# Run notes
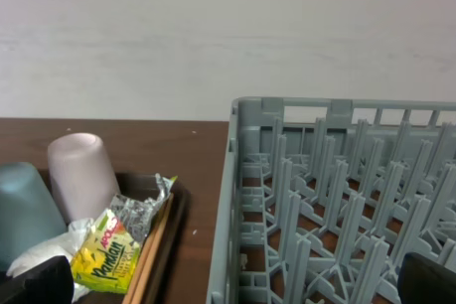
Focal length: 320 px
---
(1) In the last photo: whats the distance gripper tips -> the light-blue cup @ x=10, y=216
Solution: 271 mm.
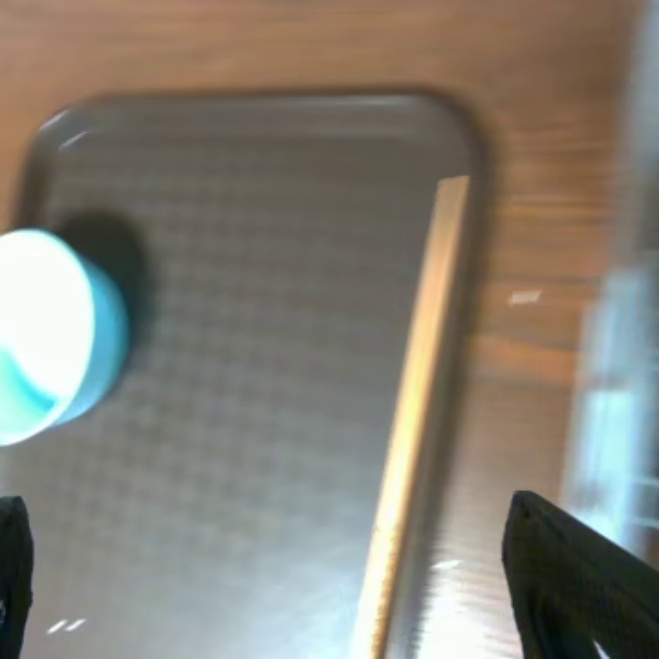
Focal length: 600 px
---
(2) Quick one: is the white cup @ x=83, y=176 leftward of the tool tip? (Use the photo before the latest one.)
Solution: Yep.
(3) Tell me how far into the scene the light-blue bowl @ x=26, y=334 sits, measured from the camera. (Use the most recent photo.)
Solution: 397 mm.
